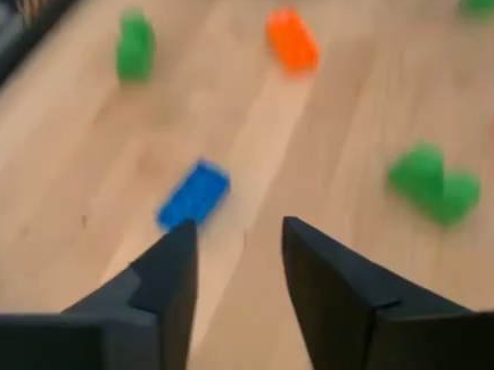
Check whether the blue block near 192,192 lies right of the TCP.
no
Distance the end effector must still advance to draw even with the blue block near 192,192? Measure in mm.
179 millimetres
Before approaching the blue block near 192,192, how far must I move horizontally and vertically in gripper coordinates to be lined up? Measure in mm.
24 millimetres to the left and 65 millimetres down
